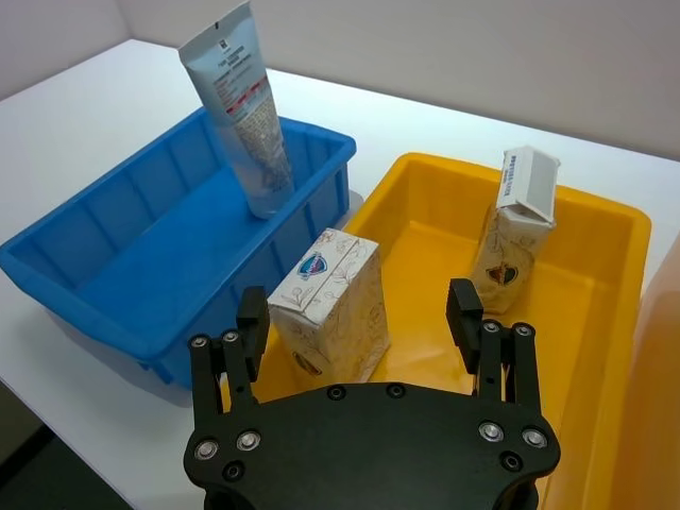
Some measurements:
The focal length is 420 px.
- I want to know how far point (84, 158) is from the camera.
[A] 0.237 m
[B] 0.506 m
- B
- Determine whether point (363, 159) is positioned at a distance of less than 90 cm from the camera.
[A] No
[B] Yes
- B
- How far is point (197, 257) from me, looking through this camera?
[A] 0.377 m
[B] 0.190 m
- A
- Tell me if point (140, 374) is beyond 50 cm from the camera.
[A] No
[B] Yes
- A
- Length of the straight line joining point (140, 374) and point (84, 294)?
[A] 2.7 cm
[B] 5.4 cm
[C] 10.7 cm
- C
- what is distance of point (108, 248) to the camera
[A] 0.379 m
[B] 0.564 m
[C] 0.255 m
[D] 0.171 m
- A
